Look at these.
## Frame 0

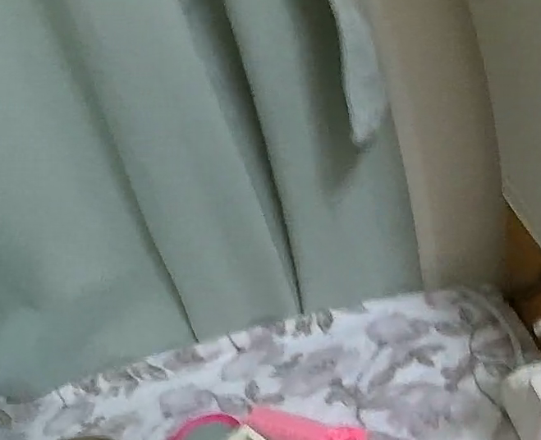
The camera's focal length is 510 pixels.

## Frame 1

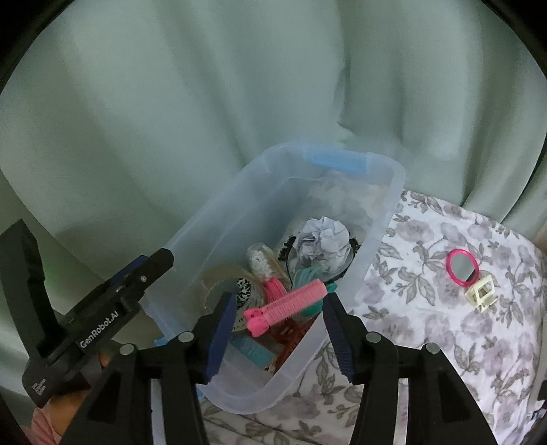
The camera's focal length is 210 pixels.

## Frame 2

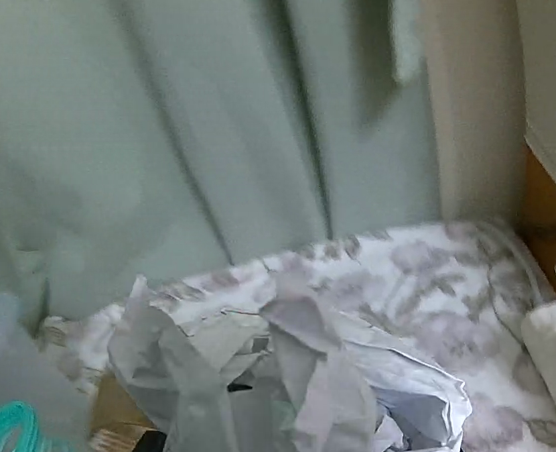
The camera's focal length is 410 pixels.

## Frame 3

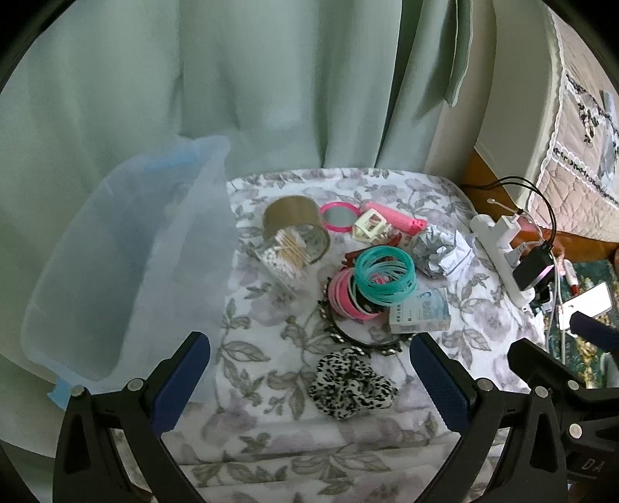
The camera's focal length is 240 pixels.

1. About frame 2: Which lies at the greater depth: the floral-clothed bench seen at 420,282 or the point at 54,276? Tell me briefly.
the point at 54,276
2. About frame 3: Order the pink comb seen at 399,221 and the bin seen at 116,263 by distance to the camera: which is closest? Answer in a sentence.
The closer one is the bin.
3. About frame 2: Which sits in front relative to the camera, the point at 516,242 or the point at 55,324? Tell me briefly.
Closer: the point at 516,242
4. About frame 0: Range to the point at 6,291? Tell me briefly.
Roughly 48 cm.
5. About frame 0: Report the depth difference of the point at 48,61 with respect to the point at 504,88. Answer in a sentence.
The gap is 6 cm.
